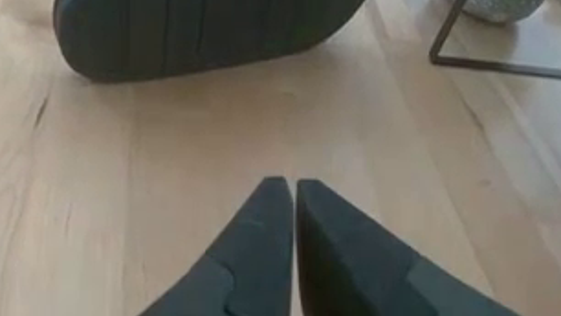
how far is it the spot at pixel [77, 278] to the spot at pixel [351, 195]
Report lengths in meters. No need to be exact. That's roughly 0.16 meters.
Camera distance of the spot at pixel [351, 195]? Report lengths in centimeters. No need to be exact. Roughly 34 centimeters from the viewpoint.
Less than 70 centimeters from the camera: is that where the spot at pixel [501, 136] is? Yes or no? yes
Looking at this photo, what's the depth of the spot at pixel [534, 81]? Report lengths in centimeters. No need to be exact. 49 centimeters or so.
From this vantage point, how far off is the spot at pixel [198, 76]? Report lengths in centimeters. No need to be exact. The spot at pixel [198, 76] sits about 39 centimeters away.
